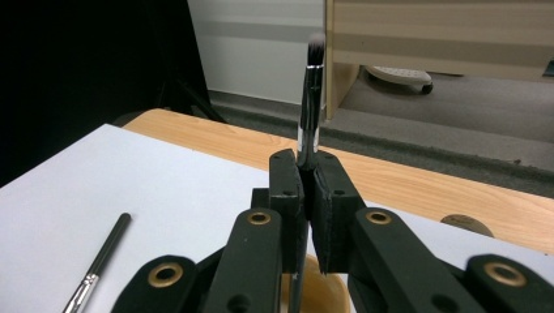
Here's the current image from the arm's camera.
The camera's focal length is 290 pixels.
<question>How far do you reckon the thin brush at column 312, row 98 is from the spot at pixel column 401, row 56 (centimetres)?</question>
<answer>131.6 centimetres</answer>
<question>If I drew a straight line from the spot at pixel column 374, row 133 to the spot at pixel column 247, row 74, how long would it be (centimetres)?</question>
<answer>73.9 centimetres</answer>
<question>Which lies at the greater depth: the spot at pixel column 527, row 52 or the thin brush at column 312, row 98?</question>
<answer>the spot at pixel column 527, row 52</answer>
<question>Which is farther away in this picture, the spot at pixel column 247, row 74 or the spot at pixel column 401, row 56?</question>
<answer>the spot at pixel column 247, row 74</answer>
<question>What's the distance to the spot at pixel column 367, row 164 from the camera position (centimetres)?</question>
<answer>38.2 centimetres</answer>
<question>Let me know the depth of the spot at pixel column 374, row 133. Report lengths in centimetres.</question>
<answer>142.7 centimetres</answer>
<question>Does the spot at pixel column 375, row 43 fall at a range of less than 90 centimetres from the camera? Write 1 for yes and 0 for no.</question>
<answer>0</answer>
